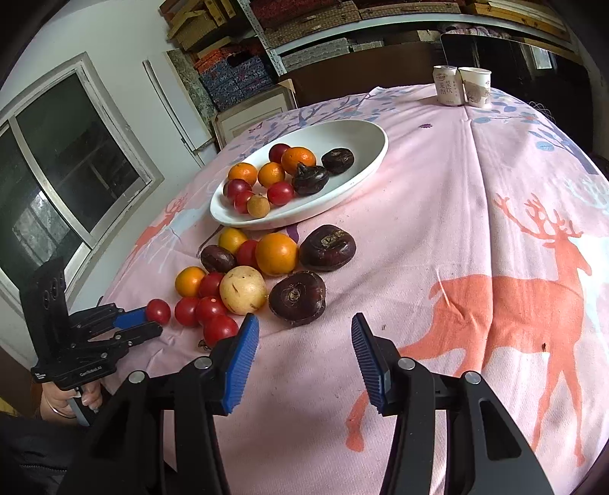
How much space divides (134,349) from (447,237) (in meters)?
0.347

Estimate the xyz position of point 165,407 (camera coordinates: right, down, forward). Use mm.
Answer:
(-50, 52, 60)

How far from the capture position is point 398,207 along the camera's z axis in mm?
214

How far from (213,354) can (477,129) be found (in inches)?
16.88

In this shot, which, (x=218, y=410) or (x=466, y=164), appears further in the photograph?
(x=466, y=164)

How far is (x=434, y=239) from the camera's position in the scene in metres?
0.171

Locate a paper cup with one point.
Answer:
(475, 86)

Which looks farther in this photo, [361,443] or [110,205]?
[110,205]

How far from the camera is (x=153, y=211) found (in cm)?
116.1

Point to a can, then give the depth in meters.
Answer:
(448, 85), 0.314 meters

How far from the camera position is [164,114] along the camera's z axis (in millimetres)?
1100

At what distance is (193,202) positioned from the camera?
0.430 meters

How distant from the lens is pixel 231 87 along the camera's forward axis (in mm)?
1253

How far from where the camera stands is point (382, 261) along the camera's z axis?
0.182 m

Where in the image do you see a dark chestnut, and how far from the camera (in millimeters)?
(298, 297), 163 millimeters

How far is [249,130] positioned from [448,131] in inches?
26.54

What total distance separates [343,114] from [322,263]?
1.525ft

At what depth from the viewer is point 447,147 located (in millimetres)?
249

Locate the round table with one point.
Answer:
[475, 228]

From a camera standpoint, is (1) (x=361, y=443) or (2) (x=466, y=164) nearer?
(1) (x=361, y=443)

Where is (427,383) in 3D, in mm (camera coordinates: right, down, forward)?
(41, 41, 63)
